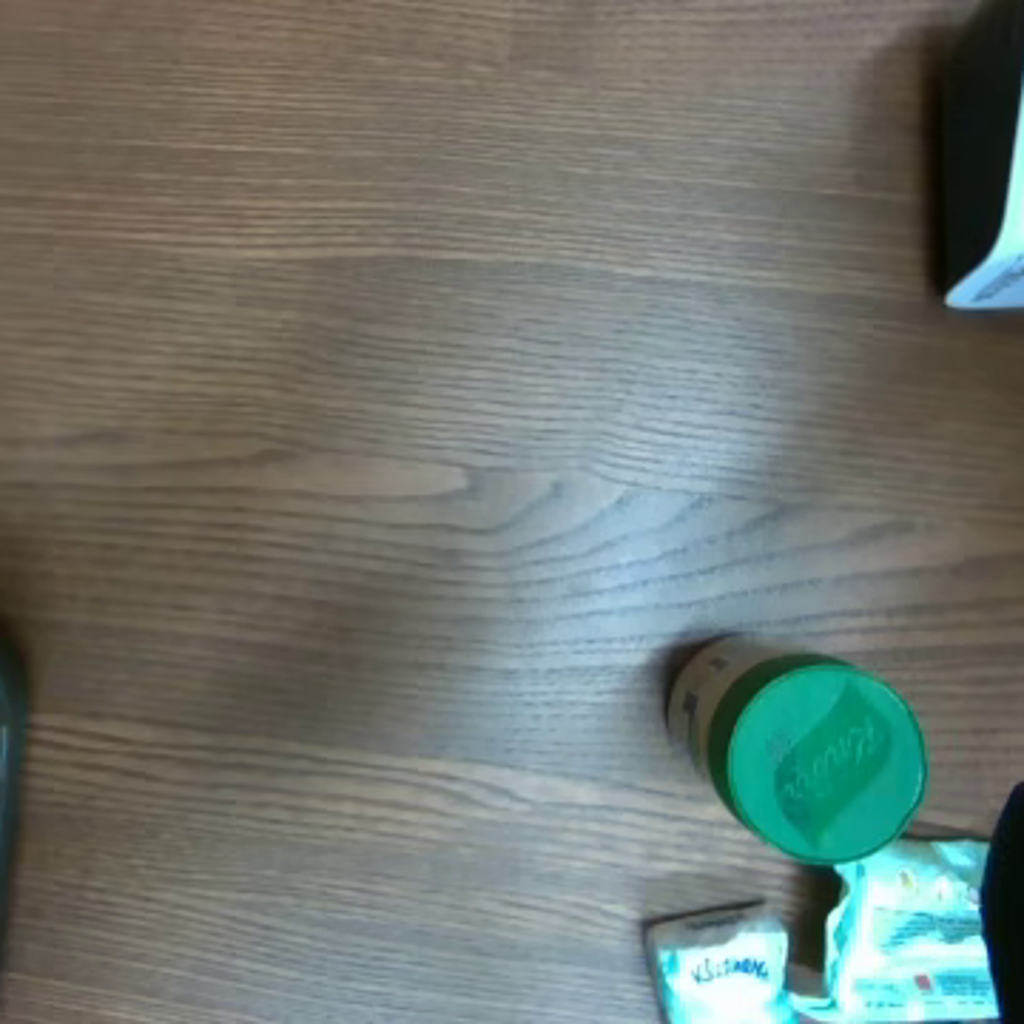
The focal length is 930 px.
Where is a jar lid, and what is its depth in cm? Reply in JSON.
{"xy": [820, 758], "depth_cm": 29.7}
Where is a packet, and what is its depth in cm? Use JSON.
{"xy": [718, 948], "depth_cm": 35.3}
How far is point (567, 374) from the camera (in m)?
0.39
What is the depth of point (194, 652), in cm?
39.0
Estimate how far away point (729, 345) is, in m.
0.39
